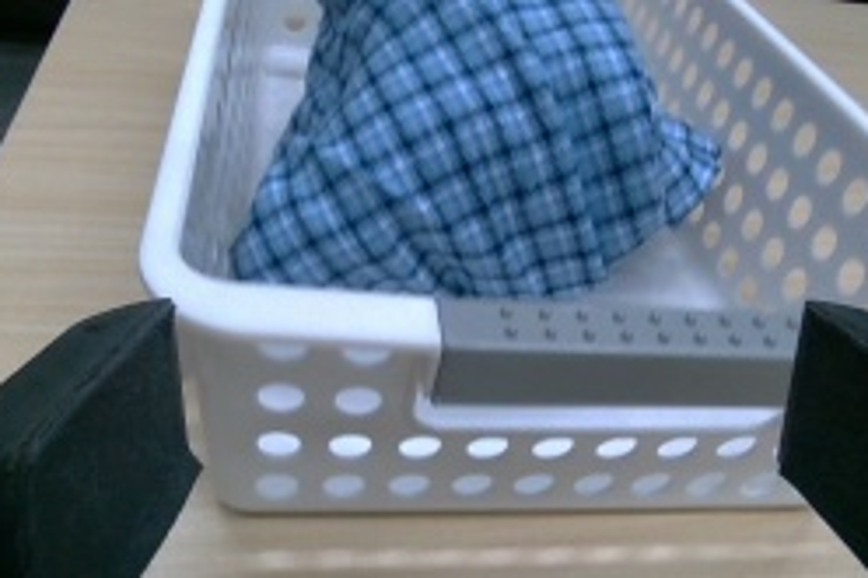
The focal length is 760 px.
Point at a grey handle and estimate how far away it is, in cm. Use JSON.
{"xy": [558, 352], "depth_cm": 11.7}
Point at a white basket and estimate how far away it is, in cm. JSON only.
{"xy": [379, 401], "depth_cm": 14.1}
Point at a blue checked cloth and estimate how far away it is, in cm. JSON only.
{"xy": [484, 166], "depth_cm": 18.1}
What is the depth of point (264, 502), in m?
0.166
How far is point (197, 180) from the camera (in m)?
0.143
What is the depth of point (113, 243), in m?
0.233
